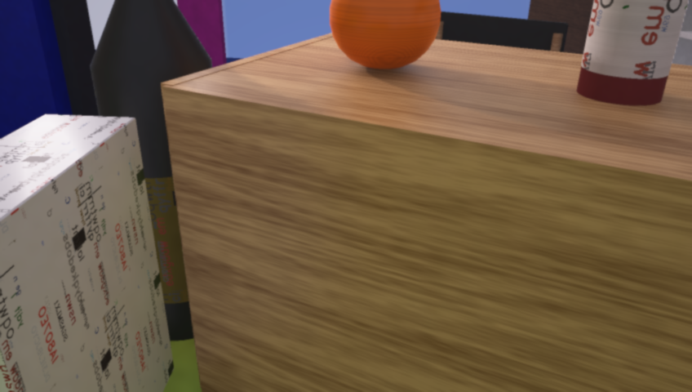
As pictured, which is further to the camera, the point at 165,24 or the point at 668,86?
the point at 165,24

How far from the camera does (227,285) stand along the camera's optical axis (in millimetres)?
369

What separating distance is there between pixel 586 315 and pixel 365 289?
0.377ft

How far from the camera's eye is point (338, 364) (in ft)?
1.14

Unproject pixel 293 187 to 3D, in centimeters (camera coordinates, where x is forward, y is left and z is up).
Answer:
(31.0, 2.9, 0.5)

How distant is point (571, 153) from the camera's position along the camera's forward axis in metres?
0.24

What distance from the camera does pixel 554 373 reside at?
276mm

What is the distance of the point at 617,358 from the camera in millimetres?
257

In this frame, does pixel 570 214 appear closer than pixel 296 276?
Yes

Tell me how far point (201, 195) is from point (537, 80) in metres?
0.22

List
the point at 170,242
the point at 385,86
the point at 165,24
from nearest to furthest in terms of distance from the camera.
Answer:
the point at 385,86 < the point at 165,24 < the point at 170,242

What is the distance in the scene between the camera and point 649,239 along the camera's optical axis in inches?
9.06

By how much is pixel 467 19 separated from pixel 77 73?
185.7cm

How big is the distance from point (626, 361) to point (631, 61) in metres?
0.15

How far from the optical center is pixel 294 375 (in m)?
0.37

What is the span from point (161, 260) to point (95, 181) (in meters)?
0.15

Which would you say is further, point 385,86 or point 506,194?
point 385,86

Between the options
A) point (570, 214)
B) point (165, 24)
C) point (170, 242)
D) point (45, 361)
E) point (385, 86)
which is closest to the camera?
point (570, 214)

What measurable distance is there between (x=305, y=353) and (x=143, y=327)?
0.12 metres

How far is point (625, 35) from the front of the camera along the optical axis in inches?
11.54

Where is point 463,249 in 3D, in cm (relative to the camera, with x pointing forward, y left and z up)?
(27.4, -5.8, -2.6)

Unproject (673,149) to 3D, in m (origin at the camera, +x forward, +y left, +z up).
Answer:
(0.246, -0.144, 0.021)

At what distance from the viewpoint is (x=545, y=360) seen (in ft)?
0.91
